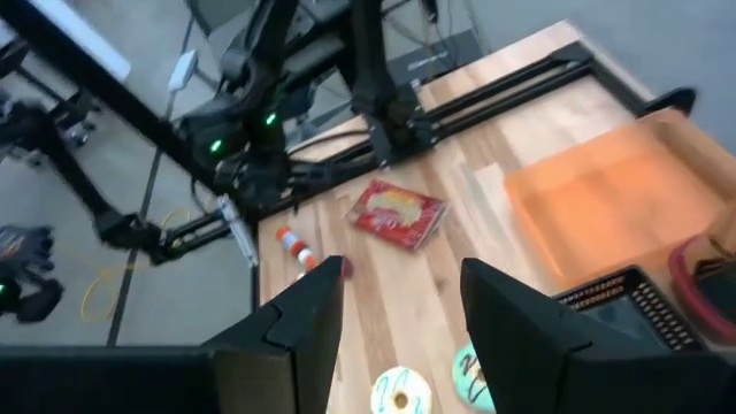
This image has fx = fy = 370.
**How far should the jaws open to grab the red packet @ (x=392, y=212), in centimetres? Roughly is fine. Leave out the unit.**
10

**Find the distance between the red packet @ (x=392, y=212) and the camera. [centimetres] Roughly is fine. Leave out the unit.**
68

